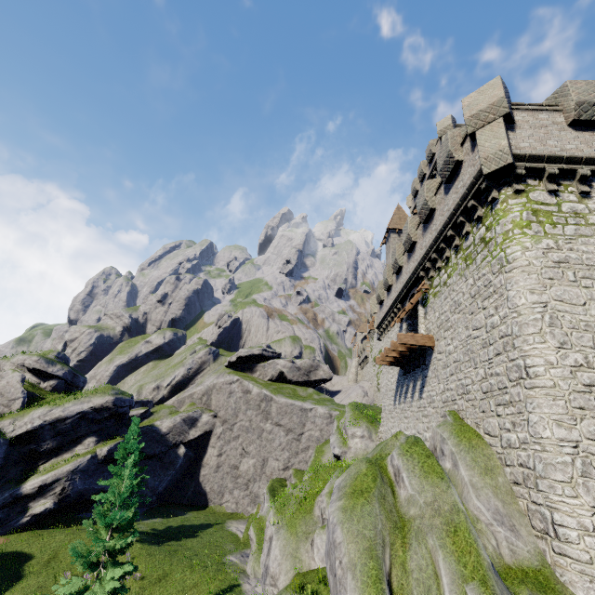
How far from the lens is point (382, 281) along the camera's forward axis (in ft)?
88.4

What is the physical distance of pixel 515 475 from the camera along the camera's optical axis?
832 centimetres

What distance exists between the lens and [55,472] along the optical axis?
2931 cm

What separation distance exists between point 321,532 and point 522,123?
21.3 m

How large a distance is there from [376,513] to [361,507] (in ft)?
1.32

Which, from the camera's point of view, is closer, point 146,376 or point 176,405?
point 176,405

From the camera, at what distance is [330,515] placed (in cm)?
823

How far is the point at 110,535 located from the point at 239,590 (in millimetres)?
11712

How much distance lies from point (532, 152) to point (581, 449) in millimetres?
9340

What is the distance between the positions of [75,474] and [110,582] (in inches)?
739

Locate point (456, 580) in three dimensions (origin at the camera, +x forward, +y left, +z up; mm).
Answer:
(5934, -3180, -5646)

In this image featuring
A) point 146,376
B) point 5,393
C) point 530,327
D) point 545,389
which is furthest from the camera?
point 146,376

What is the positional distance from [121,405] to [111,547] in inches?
778

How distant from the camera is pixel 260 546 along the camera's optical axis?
89.6 feet

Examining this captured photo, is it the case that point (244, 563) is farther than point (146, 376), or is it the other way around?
point (146, 376)

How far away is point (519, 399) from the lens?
8453 millimetres

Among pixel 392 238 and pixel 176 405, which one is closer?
pixel 392 238

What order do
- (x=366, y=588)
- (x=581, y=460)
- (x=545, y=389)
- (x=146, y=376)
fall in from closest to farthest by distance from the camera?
1. (x=366, y=588)
2. (x=581, y=460)
3. (x=545, y=389)
4. (x=146, y=376)

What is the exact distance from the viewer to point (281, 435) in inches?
1602

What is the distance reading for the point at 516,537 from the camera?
7.42 meters

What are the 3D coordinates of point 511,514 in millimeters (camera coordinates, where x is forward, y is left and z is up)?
(7875, -5672, -5746)

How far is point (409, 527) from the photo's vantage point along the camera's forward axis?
23.9ft

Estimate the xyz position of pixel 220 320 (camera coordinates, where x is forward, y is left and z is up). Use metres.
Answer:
(76.12, 19.63, -5.83)
